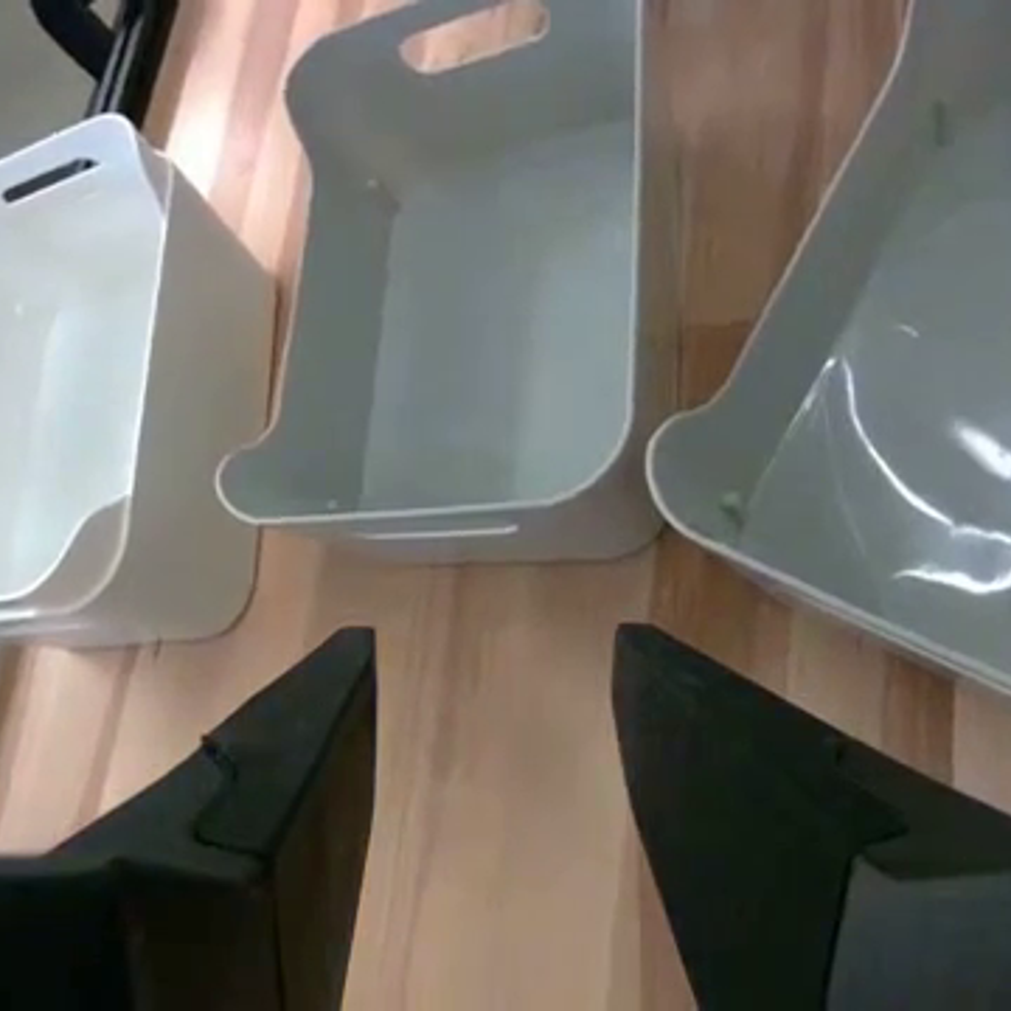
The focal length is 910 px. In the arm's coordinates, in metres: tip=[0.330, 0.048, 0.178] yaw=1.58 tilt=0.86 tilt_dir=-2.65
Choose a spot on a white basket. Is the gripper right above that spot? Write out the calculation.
White basket: at (476, 388)
Where the gripper would land: (770, 798)
Gap right in the image ≈ -0.089 m
Gap up in the image ≈ 0.158 m
Image right, in the arm's axes = (cos(yaw), sin(yaw)) = (cos(1.58), sin(1.58)) = (-0.009, 1.000)
Image up, in the arm's axes = (-sin(yaw), cos(yaw)) = (-1.000, -0.009)
Move = gap right · image right + gap up · image up = -0.089 · (-0.009, 1.000) + 0.158 · (-1.000, -0.009) = (-0.157, -0.090) m
Target = tip + move = (0.330, 0.048) + (-0.157, -0.090) = (0.173, -0.042) m
Length of the move = √((-0.157)² + (-0.090)²) = 0.181 m
Lined up (within 0.02 m)? 0.181 ≥ 0.02, so no
